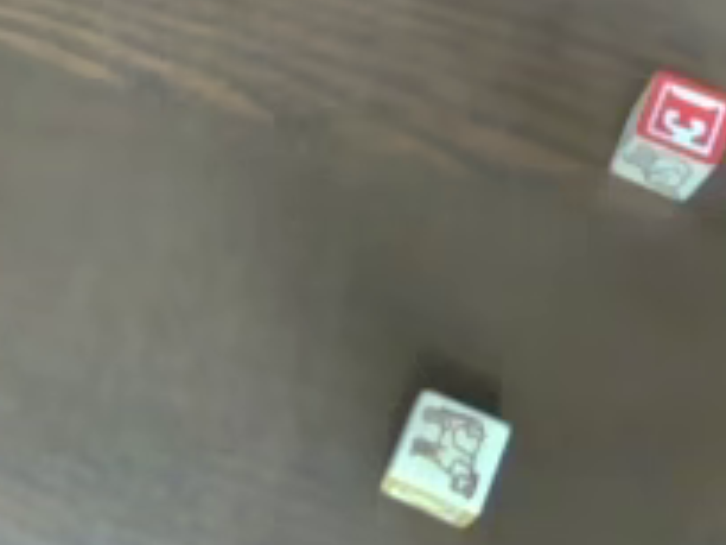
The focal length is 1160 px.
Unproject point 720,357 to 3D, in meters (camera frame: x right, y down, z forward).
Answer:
(0.121, 0.028, 0.431)

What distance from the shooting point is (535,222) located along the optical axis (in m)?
0.442

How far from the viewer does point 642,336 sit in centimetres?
43.1

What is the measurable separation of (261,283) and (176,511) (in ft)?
0.282

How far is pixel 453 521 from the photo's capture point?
0.401 meters

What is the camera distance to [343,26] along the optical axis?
0.462m

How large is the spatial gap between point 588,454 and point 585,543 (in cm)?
3.0

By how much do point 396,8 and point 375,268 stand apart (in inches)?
4.41

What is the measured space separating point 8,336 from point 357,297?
0.126m

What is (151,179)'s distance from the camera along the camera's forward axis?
16.95 inches

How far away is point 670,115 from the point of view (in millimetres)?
428

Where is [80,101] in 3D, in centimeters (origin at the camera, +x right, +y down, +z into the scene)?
(-11.1, -6.7, 43.8)

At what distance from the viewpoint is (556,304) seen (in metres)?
0.431

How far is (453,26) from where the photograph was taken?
46.7 cm

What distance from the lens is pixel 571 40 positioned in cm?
47.0

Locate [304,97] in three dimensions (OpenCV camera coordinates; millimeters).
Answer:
(-24, -68, 449)
